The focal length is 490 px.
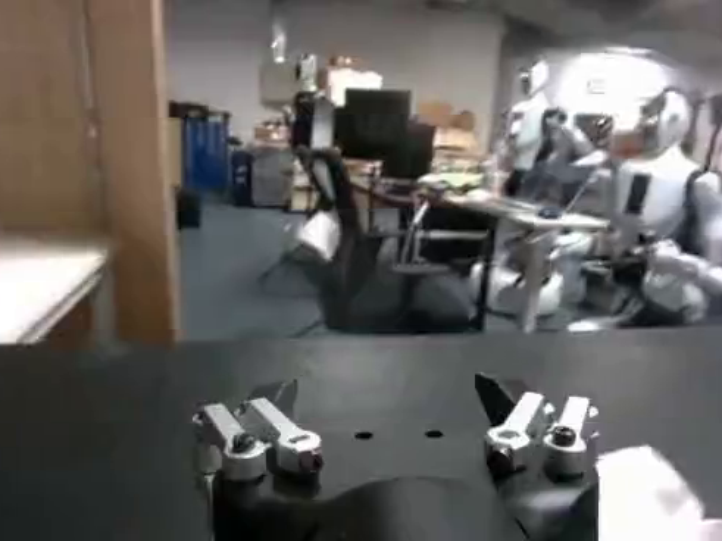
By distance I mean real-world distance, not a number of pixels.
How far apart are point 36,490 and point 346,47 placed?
6.929 m

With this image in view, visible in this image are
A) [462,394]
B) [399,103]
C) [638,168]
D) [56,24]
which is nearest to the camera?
[462,394]

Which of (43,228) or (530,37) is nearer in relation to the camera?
(43,228)

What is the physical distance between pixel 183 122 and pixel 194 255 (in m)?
3.356

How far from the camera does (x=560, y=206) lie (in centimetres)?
186.5

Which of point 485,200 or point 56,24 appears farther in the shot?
point 485,200

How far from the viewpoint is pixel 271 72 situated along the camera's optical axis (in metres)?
6.529

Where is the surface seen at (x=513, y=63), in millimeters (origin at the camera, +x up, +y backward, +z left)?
(2794, -6516, -2072)

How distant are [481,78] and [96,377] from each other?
6.938 meters

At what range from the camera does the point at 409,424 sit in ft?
1.440

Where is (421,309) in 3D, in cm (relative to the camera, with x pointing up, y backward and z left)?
(-13.6, -169.8, -21.2)

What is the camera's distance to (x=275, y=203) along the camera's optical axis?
6.106 m

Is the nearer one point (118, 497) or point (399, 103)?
point (118, 497)

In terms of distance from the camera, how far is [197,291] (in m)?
3.190

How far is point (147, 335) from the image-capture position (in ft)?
3.622

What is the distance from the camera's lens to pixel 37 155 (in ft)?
3.939

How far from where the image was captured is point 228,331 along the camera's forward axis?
2.629m

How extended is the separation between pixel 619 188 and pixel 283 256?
2739 millimetres

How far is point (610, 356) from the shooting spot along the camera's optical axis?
23.29 inches

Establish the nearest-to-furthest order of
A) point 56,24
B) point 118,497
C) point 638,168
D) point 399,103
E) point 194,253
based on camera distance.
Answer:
point 118,497, point 56,24, point 638,168, point 399,103, point 194,253

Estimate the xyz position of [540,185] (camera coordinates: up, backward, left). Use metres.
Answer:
(0.353, -2.017, -0.751)

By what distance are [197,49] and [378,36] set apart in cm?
240.5

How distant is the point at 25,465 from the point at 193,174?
22.512ft
